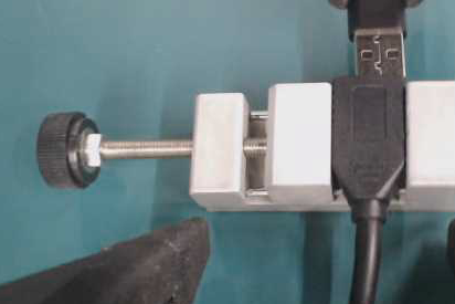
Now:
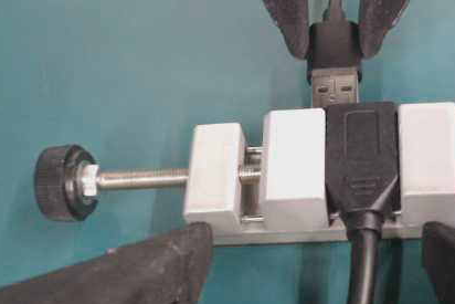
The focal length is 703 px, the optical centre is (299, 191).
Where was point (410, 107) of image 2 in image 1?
[419, 85]
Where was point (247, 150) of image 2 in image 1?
[252, 118]
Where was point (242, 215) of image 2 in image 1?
[247, 188]
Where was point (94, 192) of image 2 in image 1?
[98, 163]
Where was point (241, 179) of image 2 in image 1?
[246, 153]
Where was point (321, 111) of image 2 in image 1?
[328, 85]
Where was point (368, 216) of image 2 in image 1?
[373, 203]
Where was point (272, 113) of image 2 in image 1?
[277, 86]
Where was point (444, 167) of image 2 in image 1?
[452, 154]
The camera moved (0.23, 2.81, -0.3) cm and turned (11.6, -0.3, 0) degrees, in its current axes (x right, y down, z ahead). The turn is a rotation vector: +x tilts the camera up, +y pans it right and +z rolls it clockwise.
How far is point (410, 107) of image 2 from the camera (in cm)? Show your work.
In image 1: (419, 85)
Lens distortion: small
With the camera's turn undone = (419, 85) rotated by (-11.6, 0.3, 0) degrees = (422, 228)
Disparity in y = 228 - 107 = 121 px
Pixels from centre = 228 - 191 = 37 px
Depth = (focal length * move down - pixels from centre * move ahead) / disparity = (703 * 2.81 - 37 * (-0.3)) / 121 = (1975.43 - (-11.1)) / 121 = 1986.53 / 121 = 16.4 cm
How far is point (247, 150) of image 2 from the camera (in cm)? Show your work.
In image 1: (252, 118)
Lens distortion: small
With the camera's turn undone = (252, 118) rotated by (-11.6, 0.3, 0) degrees = (256, 261)
Disparity in y = 261 - 150 = 111 px
Pixels from centre = 261 - 191 = 70 px
Depth = (focal length * move down - pixels from centre * move ahead) / disparity = (703 * 2.81 - 70 * (-0.3)) / 111 = (1975.43 - (-21)) / 111 = 1996.43 / 111 = 18.0 cm
